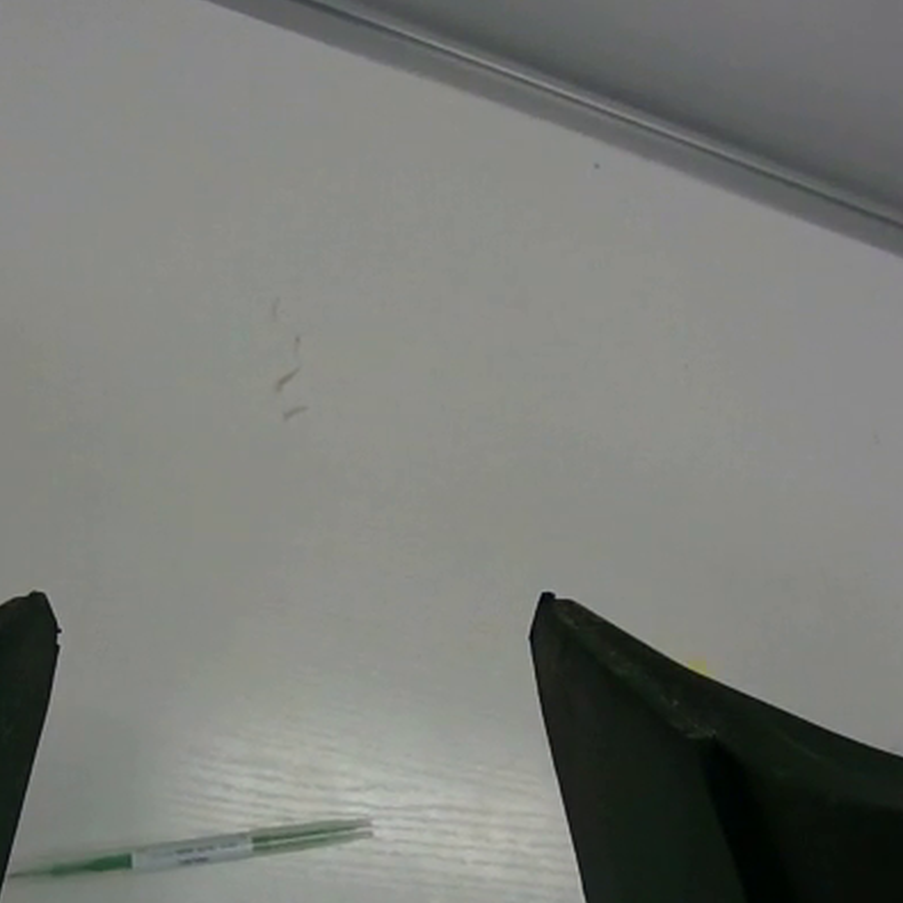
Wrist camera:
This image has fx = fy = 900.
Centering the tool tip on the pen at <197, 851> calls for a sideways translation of 5 cm to the left.
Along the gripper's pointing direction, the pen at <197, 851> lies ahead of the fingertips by 4 cm.
